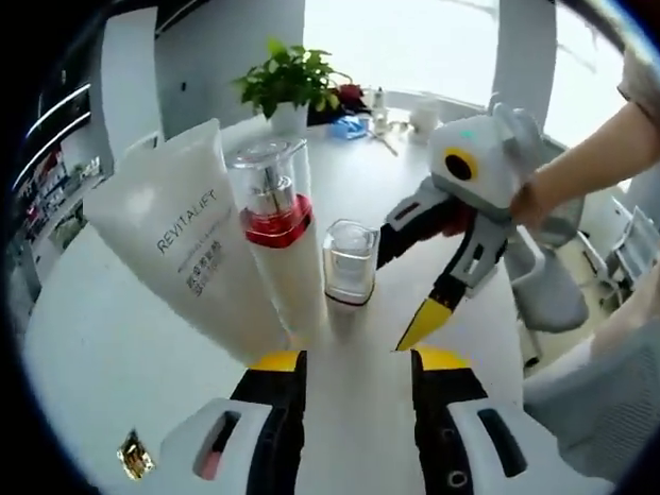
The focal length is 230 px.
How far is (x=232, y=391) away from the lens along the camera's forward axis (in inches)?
6.16

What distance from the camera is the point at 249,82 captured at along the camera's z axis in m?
0.590

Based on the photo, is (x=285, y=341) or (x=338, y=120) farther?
(x=338, y=120)

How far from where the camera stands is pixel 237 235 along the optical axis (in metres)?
0.094

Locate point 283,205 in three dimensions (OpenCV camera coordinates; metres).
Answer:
(-0.024, -0.022, 0.113)

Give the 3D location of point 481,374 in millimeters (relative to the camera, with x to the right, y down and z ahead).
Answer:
(141, 120, 151)

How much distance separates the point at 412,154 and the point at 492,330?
20.33 inches

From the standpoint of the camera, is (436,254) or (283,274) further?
(436,254)

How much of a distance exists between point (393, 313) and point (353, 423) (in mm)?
115

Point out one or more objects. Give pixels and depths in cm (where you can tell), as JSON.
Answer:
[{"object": "white REVITALIFT tube", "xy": [178, 246], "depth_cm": 6.2}, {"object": "potted plant", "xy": [292, 79], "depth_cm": 58.2}, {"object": "round white table", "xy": [117, 355]}, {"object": "red band", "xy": [276, 229]}, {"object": "clear cap", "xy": [349, 267]}]

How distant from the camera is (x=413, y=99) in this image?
61.19 inches

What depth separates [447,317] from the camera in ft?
0.462

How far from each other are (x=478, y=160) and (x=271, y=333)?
0.171m

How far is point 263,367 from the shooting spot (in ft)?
0.296

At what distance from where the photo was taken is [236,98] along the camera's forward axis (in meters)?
1.904

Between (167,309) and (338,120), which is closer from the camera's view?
(167,309)

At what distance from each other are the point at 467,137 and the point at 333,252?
11.6cm

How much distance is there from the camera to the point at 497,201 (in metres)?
0.121
